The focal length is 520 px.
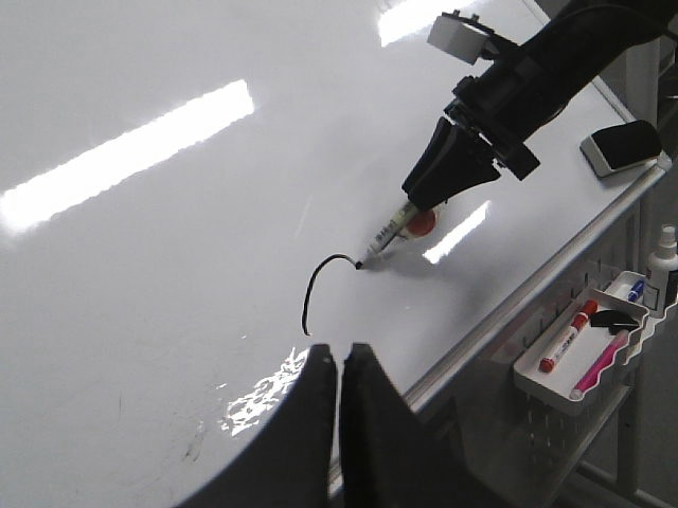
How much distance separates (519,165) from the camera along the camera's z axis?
1.238 ft

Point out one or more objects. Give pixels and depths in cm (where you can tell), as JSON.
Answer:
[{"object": "spray bottle", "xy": [665, 259]}, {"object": "hook", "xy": [314, 277], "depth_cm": 45.2}, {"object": "eraser", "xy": [625, 146], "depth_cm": 65.6}]

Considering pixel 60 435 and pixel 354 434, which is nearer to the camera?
pixel 354 434

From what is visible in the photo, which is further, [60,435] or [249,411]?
[249,411]

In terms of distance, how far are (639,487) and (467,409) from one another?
0.762 metres

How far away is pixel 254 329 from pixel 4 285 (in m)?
0.175

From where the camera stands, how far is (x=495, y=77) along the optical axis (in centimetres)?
39.6

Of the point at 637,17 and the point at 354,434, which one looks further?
the point at 637,17

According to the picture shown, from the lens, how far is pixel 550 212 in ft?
1.952

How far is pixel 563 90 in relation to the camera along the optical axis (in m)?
0.389

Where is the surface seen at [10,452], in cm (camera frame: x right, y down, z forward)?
(-20.7, 13.8, 33.0)

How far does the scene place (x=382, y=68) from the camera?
57.6 cm

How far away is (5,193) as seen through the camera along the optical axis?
37.8 cm

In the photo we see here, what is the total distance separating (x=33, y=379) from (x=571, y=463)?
2.598ft

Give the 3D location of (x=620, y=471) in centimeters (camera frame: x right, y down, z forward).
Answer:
(55.4, 47.2, 104.1)

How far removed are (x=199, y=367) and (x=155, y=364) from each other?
3.1cm

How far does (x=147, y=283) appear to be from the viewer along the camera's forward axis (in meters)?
0.396

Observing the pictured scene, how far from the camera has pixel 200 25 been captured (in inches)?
19.59
